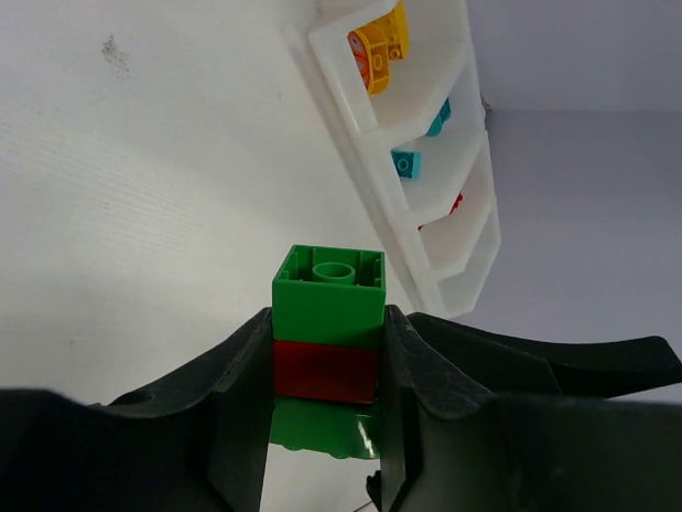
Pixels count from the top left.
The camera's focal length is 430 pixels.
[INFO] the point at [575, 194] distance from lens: 28 inches
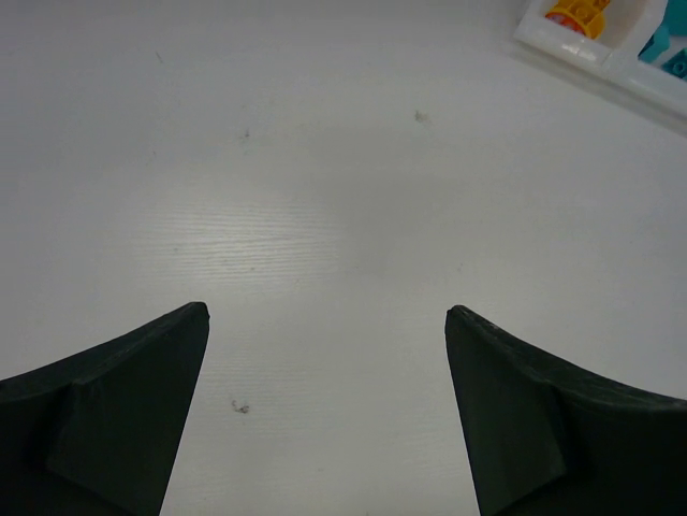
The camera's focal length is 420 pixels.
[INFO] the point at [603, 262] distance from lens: 18 inches
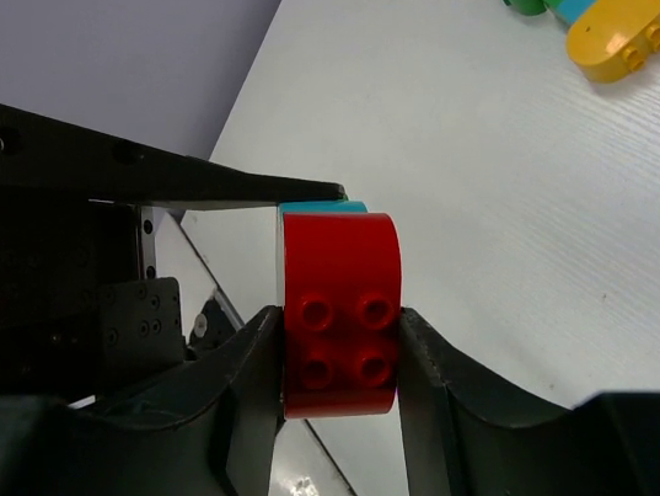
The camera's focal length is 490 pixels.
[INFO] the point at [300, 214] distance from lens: 5 inches
